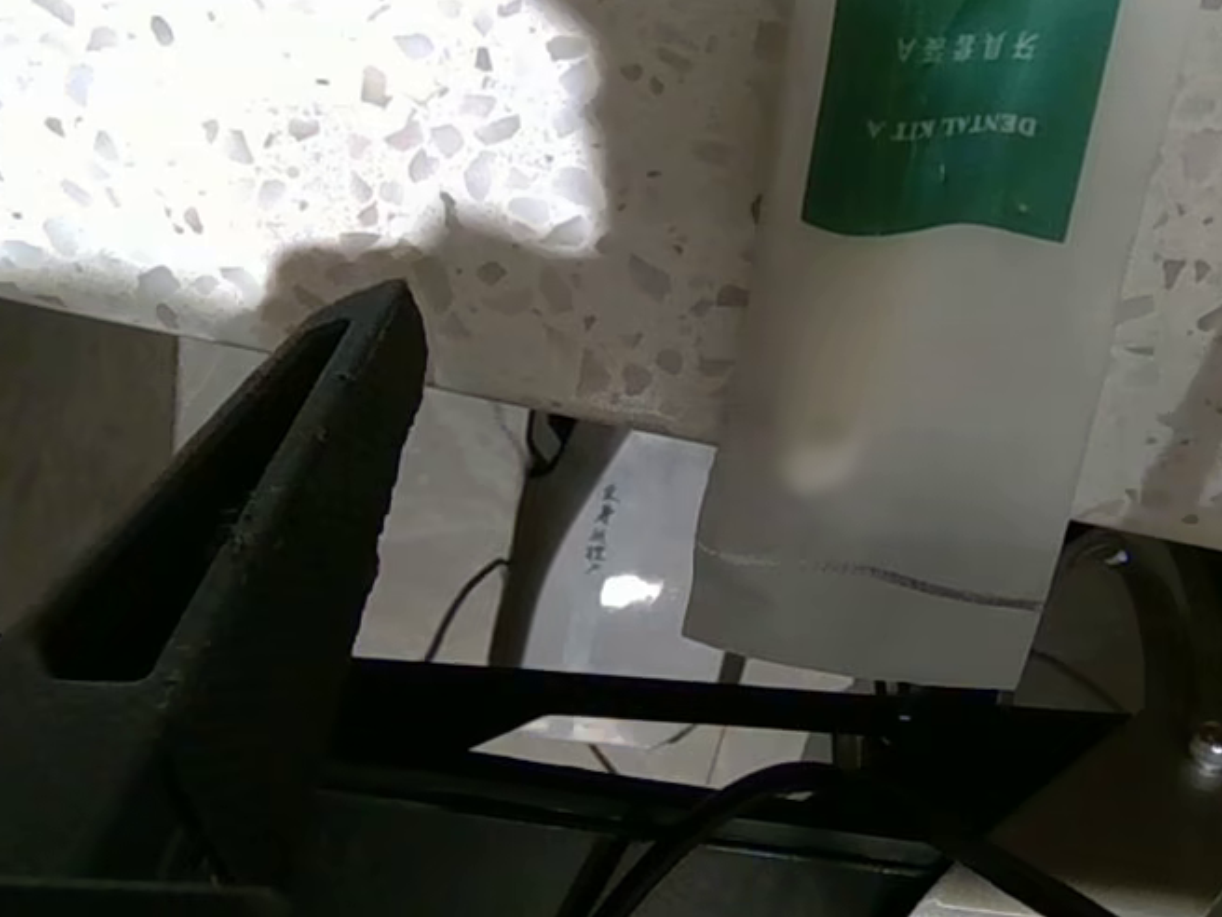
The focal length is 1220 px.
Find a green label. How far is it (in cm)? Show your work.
Pixel: (971, 13)
Edge pixels: (828, 64), (1093, 107)
Size in pixels = sqrt((1093 - 828)^2 + (107 - 64)^2) = 268 px
Real size: about 2.7 cm
Distance = focal length * real size / size in pixels = 1220 * 2.7 / 268 = 12.3 cm
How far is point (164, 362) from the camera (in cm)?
104.4
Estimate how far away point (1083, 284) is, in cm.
13.1
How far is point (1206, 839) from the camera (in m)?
0.226
